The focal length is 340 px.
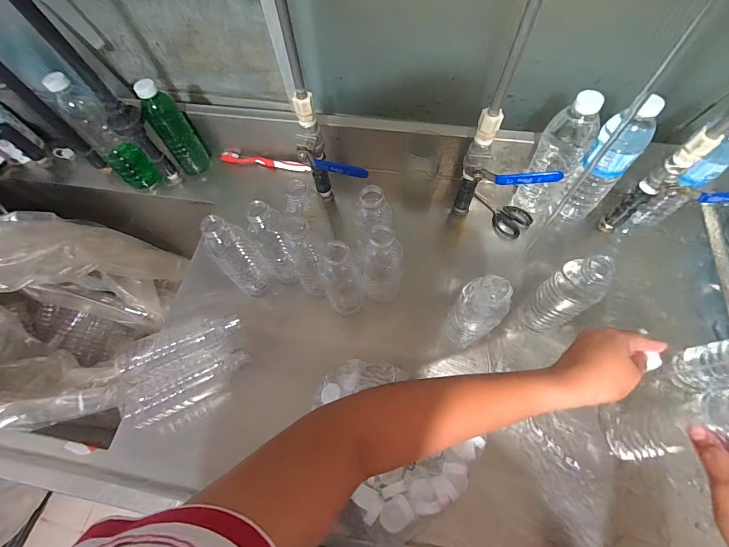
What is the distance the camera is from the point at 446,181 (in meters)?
0.66

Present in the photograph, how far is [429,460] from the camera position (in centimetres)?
44.7

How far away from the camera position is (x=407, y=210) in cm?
67.3

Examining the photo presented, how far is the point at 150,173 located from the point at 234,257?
32.2 cm

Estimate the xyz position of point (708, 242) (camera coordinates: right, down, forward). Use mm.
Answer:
(559, -51, 559)

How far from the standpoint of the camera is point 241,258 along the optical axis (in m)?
0.54

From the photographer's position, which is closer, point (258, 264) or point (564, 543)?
point (564, 543)

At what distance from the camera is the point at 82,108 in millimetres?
568

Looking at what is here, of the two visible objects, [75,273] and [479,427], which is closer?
[479,427]

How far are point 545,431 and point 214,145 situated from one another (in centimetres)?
75.5

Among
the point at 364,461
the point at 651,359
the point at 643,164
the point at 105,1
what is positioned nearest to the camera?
the point at 364,461

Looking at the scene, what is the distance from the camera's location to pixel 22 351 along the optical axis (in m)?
0.74

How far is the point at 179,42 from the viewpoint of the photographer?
0.65 meters

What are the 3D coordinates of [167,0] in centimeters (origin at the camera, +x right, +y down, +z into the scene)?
(-33.8, -46.8, 59.1)

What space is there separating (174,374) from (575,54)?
30.43 inches

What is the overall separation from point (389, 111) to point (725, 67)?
0.52 meters

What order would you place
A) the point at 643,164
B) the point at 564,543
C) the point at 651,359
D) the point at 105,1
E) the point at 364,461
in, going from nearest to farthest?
the point at 364,461
the point at 651,359
the point at 564,543
the point at 643,164
the point at 105,1

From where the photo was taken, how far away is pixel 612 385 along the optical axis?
12.61 inches

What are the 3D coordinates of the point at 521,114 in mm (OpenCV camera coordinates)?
(268, -272, 589)

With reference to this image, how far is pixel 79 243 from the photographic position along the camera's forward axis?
2.204ft

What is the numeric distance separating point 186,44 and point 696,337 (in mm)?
991

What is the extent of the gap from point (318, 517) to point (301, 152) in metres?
0.44

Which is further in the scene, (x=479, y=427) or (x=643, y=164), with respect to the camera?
(x=643, y=164)
